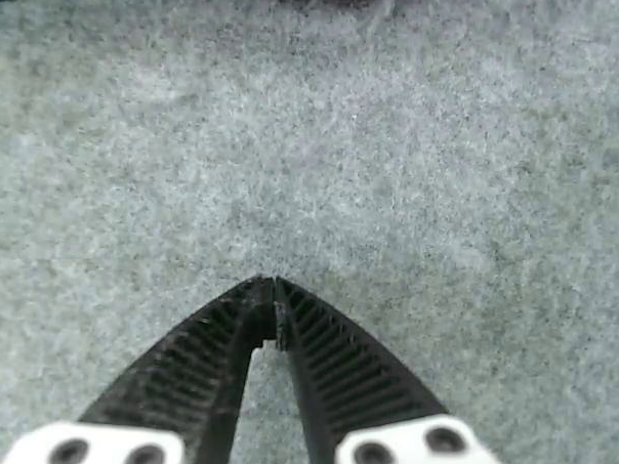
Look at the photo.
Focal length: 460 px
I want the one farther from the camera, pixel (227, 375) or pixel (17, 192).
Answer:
Pixel (17, 192)
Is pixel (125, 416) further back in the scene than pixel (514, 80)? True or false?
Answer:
False
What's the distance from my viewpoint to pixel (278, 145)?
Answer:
Roughly 17.2 cm
